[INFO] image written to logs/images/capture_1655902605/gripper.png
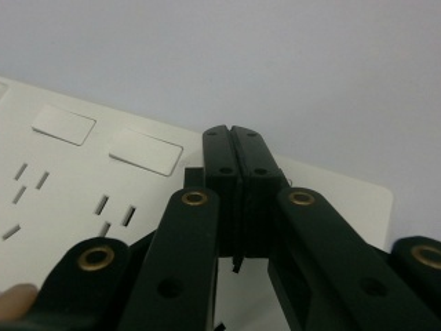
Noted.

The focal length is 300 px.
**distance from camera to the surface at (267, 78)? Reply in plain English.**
Its depth is about 0.167 m.

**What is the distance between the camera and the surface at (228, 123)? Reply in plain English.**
Somewhere near 0.158 m.

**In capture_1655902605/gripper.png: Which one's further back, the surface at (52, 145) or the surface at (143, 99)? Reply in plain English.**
I'd go with the surface at (143, 99).

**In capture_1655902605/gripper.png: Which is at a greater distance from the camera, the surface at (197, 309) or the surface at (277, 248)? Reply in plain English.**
The surface at (277, 248) is the more distant one.

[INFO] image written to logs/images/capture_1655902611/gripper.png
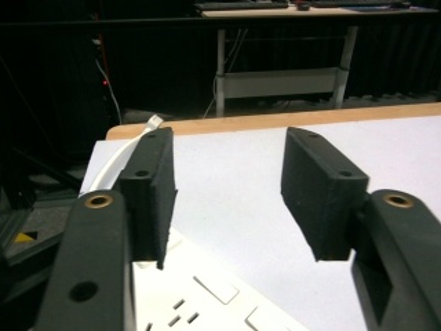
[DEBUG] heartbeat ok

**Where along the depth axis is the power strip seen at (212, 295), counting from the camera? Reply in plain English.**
That's 0.190 m.

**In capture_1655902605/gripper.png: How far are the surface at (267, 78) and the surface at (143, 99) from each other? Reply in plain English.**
I get 0.071 m.

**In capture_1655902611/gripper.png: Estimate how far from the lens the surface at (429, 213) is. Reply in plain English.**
The camera is 0.073 m from the surface at (429, 213).

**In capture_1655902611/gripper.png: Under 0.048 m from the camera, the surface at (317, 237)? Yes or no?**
no

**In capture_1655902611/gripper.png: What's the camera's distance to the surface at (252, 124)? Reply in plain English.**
Estimated at 0.532 m.

